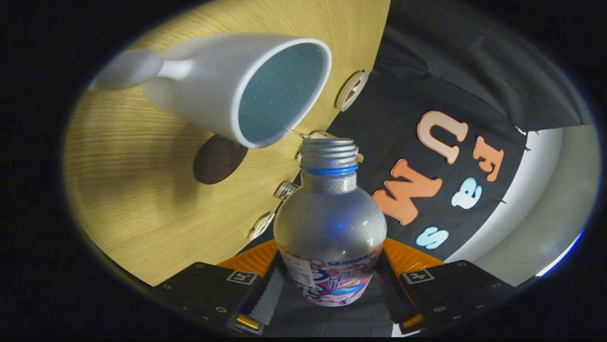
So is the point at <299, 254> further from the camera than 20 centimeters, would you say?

nope

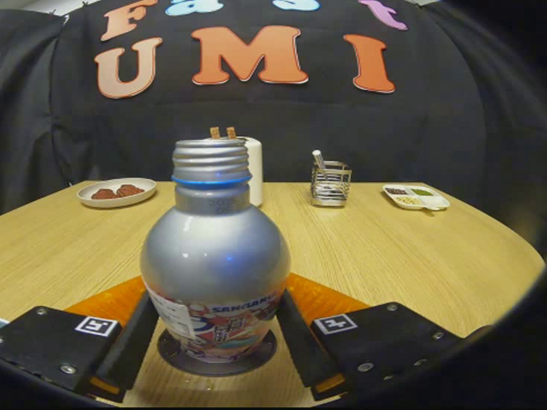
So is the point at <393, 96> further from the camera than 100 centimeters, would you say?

nope

